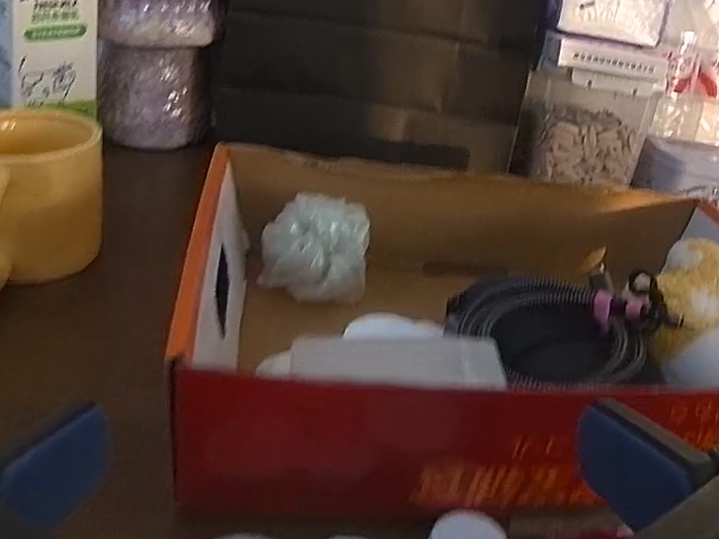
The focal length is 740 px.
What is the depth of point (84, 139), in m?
0.429
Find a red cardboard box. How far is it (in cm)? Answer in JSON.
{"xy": [449, 455], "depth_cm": 25.0}
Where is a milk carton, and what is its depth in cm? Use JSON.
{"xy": [51, 1], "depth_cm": 51.6}
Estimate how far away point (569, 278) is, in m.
0.487
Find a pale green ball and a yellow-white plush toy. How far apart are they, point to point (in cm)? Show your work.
Pale green ball: at (316, 248), depth ≈ 40.0 cm
Yellow-white plush toy: at (711, 297), depth ≈ 35.1 cm
Offset in the image plane ≈ 20.8 cm
Depth offset = 40.0 − 35.1 = 4.9 cm
Distance = √(offset in the image plane² + depth offset²) = √(20.8² + 4.9²) = 21.4 cm
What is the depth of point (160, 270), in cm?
43.2
